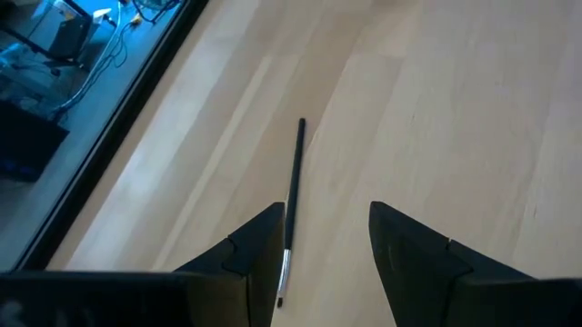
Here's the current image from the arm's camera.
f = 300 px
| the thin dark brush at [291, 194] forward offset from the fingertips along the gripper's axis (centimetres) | 11 |
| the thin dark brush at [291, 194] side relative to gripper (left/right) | left |
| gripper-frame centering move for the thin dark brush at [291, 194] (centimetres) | 1 left; 4 down |
